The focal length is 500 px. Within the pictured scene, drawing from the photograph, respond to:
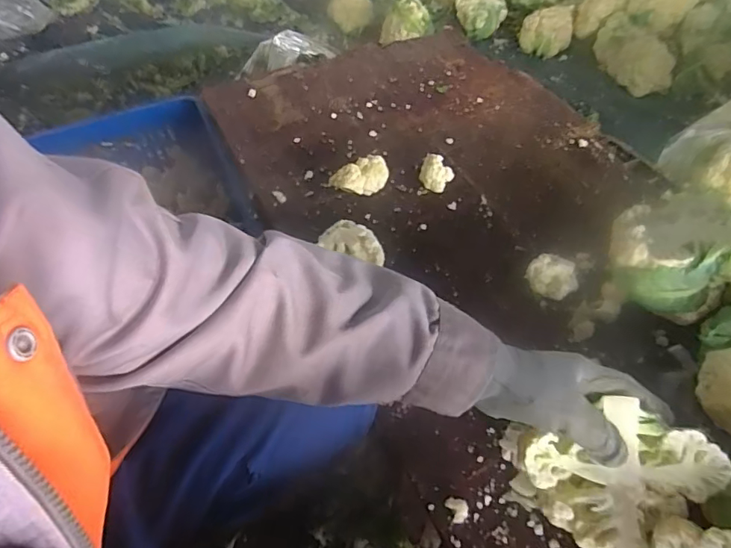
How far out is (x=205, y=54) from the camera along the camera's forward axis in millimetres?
1588

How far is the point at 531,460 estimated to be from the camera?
392 mm

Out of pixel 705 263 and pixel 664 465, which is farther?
pixel 705 263

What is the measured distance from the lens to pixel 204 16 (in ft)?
5.830

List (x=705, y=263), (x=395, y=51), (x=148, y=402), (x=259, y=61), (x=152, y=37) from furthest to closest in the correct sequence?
1. (x=152, y=37)
2. (x=259, y=61)
3. (x=395, y=51)
4. (x=705, y=263)
5. (x=148, y=402)

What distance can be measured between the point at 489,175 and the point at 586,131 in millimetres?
169

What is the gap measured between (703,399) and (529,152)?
402 millimetres

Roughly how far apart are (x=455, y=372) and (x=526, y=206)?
1.222ft

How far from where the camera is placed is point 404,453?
460mm

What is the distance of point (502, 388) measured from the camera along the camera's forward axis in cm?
37.0

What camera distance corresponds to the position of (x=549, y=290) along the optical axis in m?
0.549

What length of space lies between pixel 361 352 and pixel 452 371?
0.230 feet

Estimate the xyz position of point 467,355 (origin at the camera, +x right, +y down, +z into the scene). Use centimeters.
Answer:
(7.2, 5.9, 36.2)

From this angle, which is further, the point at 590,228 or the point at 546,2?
the point at 546,2

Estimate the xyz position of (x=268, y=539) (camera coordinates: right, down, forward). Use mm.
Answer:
(-137, 371, 686)

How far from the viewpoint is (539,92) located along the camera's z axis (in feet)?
2.672

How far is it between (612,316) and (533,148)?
0.987 feet

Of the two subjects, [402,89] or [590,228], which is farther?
[402,89]

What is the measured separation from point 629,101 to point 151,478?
1349 mm

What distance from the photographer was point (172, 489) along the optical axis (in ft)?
1.194

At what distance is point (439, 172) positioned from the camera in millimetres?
668

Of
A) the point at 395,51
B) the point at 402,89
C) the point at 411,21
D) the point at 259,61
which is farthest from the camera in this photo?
the point at 411,21

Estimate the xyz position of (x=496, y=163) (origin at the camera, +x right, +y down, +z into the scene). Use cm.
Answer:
(18.4, -15.6, 71.7)
